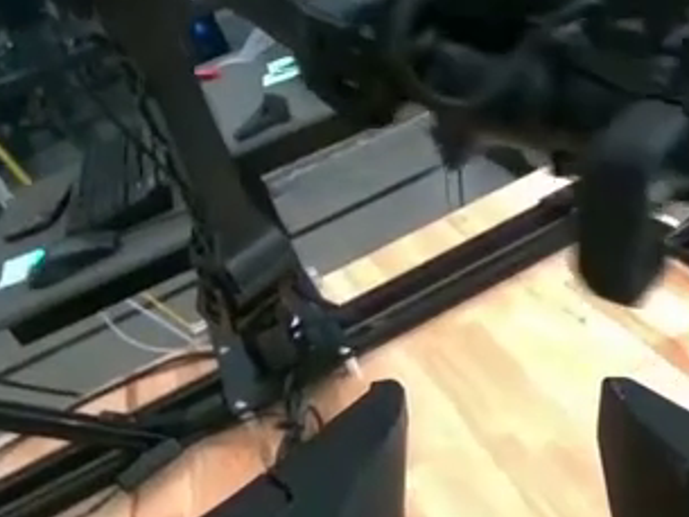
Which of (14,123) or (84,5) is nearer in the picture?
(84,5)

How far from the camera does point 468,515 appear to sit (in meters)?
0.50

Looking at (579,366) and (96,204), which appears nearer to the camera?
(579,366)

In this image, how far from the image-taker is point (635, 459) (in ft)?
0.28

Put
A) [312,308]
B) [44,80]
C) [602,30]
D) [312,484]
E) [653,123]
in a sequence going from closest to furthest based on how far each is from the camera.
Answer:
[312,484], [653,123], [602,30], [312,308], [44,80]

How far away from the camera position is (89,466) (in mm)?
697

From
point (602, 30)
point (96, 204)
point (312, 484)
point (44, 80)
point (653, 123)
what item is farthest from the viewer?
point (44, 80)

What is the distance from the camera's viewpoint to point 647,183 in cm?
23.6

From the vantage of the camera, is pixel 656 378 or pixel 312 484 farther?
pixel 656 378

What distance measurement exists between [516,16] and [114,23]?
291 millimetres

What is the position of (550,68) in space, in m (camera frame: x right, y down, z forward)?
(0.092, -0.085, 0.321)

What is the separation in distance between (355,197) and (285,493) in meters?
2.98

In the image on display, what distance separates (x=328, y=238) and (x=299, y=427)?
218.5 cm

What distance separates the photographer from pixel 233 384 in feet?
2.29

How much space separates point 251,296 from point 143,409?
0.18 metres

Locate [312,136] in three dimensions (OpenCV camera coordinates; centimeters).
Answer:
(-3.6, -15.5, 95.5)

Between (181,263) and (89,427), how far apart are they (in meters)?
0.33

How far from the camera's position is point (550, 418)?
54.8 cm

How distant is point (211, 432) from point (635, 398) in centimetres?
64.2

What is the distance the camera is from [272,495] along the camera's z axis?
0.225 feet

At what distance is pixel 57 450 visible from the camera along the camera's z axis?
736mm

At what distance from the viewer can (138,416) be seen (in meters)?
0.71

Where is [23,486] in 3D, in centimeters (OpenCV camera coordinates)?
(-29.2, 21.1, 71.1)
